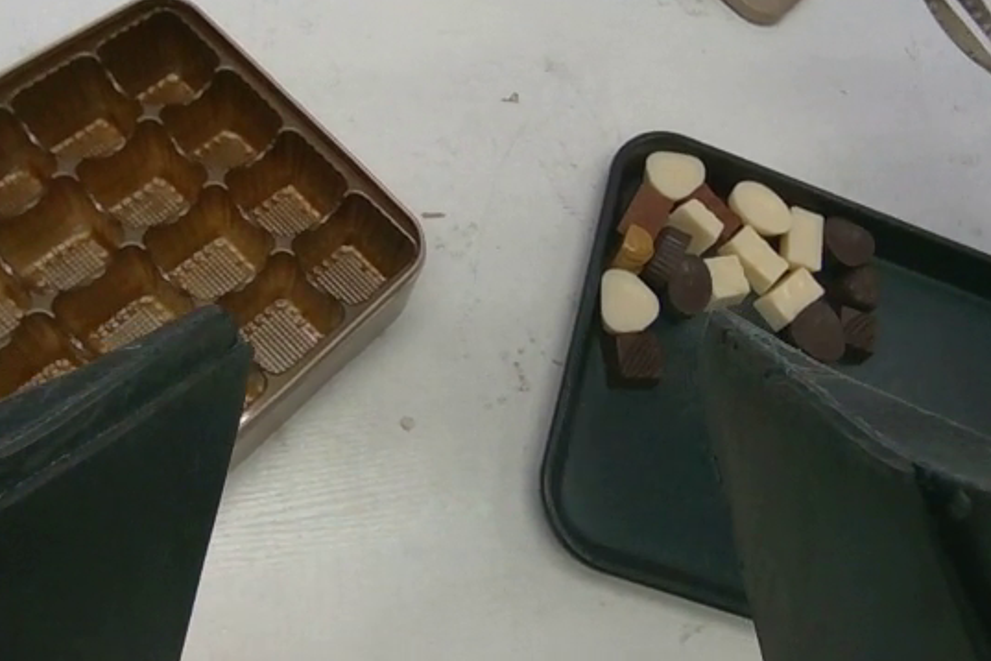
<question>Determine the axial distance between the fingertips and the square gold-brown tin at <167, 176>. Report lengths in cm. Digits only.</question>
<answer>16.9</answer>
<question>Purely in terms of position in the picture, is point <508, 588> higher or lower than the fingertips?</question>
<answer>lower</answer>
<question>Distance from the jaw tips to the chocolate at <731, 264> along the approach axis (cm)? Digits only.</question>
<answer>18.5</answer>
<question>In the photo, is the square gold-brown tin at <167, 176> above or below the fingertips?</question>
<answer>above</answer>
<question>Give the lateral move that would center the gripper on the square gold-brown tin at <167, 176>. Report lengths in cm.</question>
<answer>14.6 left</answer>
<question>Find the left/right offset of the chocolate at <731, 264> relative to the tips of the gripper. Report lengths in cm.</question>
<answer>13.5 right</answer>
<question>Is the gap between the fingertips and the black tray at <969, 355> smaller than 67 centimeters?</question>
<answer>yes</answer>
